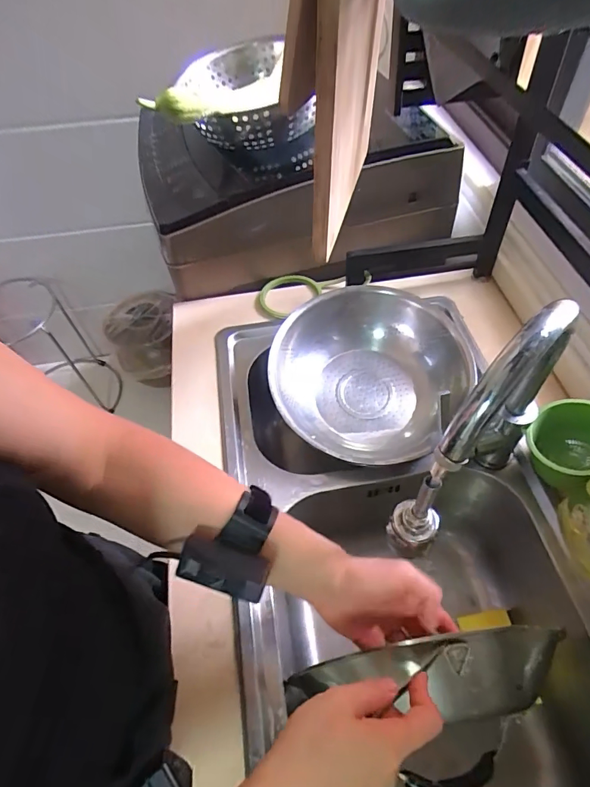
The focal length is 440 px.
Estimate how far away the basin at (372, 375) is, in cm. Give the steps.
Endpoints: (267, 375), (477, 375)
Physical size ≈ 32.0 cm
Size in the image = 477 − 267 = 210 px
Distance from the camera = focal length × physical size / size in the image = 440 × 32.0 / 210 = 67.0 cm
